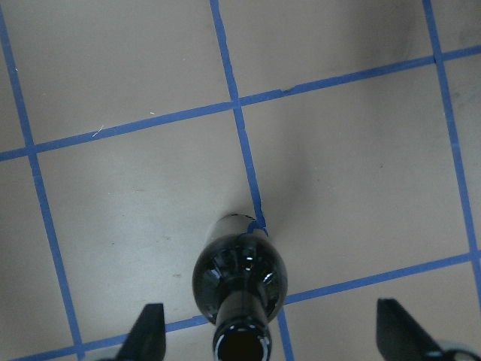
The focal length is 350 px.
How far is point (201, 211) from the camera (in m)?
0.41
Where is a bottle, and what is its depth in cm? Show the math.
Pixel: (239, 278)
Edge pixels: (192, 287), (286, 287)
Size in pixels = 286 - 192 = 94 px
Physical size ≈ 6.9 cm
Depth = focal length * physical size / size in pixels = 350 * 6.9 / 94 = 25.7 cm
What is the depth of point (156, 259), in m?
0.41
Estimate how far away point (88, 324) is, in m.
0.41
